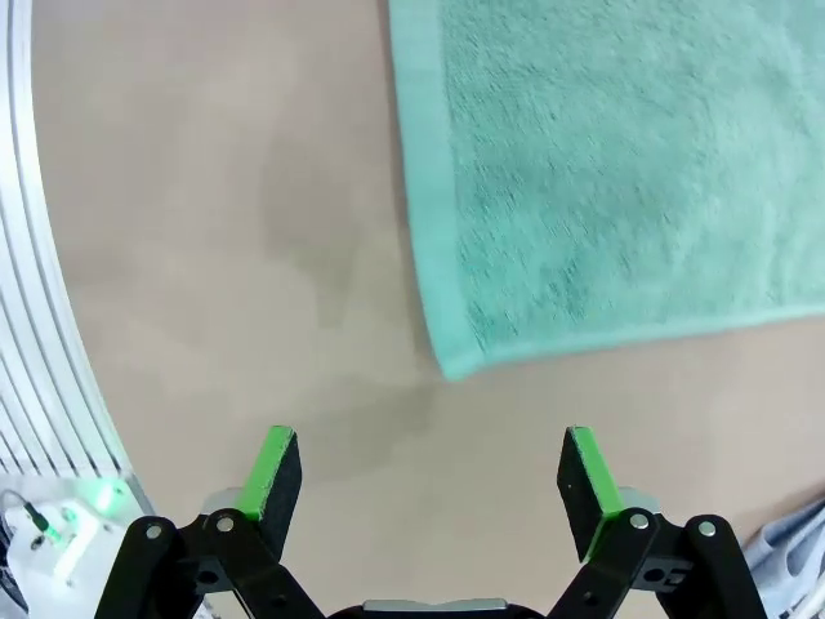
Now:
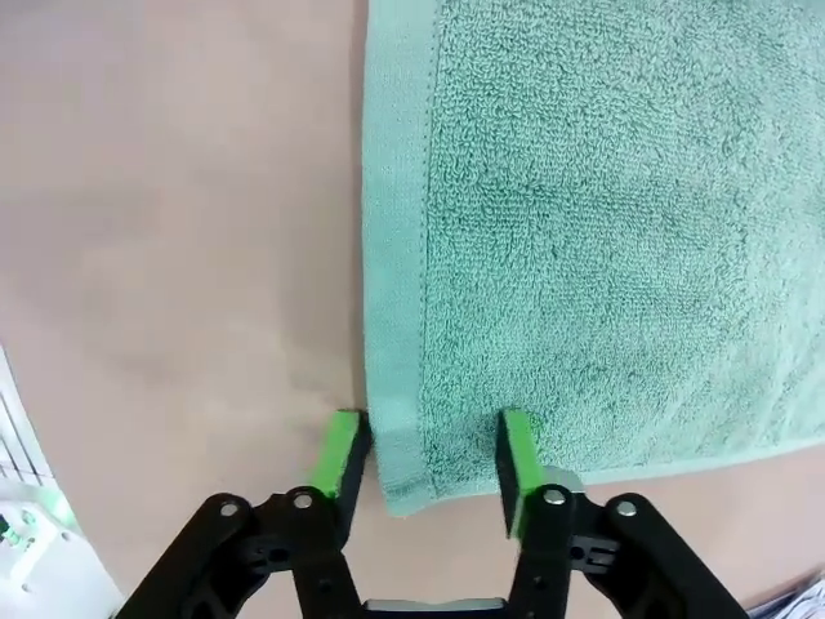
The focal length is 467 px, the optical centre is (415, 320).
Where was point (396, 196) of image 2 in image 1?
[422, 86]
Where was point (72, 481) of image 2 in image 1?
[130, 413]
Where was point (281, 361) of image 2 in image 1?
[337, 238]
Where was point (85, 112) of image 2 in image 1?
[153, 50]
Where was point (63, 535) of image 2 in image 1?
[105, 527]
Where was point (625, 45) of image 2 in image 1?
out of view
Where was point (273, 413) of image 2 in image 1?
[332, 291]
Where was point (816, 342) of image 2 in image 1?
[795, 202]
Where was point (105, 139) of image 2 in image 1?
[172, 69]
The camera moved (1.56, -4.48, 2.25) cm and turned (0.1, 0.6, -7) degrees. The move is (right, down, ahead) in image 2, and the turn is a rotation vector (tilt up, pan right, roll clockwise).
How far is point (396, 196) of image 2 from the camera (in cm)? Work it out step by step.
Match in image 1: (422, 86)
Lens distortion: too large to triangulate
Estimated depth ≈ 12.2 cm
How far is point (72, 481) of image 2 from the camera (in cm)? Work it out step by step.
Match in image 1: (130, 413)
Lens distortion: too large to triangulate
Estimated depth ≈ 15.8 cm
